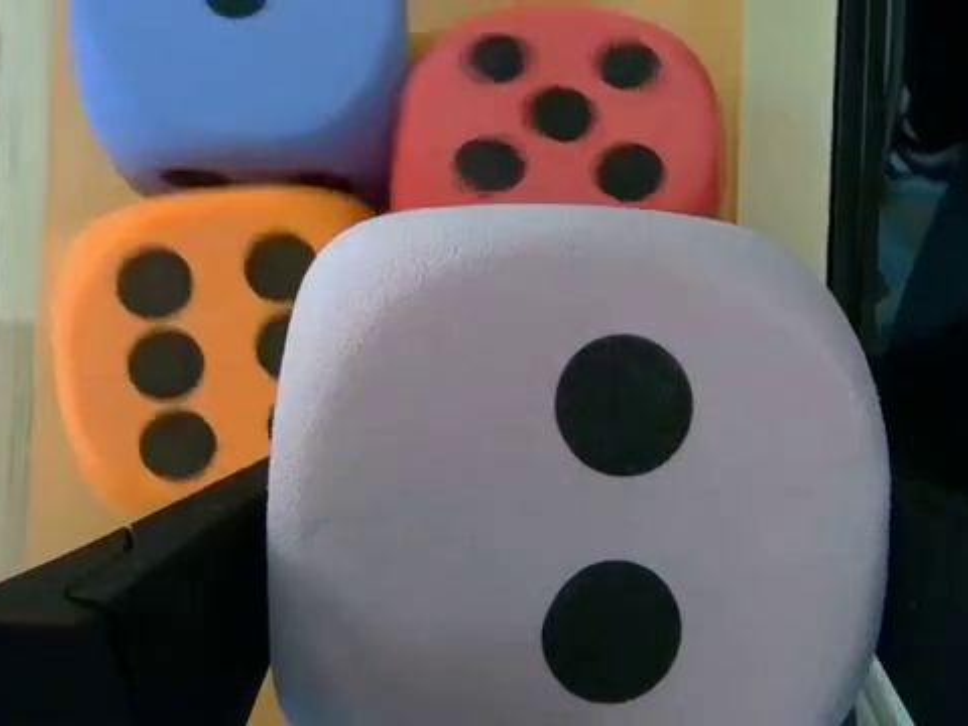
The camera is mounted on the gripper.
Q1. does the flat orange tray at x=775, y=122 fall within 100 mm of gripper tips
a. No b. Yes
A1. a

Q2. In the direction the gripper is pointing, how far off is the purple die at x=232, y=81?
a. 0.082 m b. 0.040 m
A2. a

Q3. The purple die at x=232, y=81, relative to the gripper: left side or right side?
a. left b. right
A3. a

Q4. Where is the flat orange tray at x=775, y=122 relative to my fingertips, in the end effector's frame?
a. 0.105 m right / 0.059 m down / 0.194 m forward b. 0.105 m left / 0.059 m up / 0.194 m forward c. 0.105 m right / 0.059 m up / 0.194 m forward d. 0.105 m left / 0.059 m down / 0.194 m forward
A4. c

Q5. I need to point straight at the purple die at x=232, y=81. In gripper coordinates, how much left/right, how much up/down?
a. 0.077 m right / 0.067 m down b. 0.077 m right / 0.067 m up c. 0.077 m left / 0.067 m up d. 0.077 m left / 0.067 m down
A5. c

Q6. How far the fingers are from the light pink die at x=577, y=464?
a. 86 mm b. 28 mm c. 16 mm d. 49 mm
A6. b

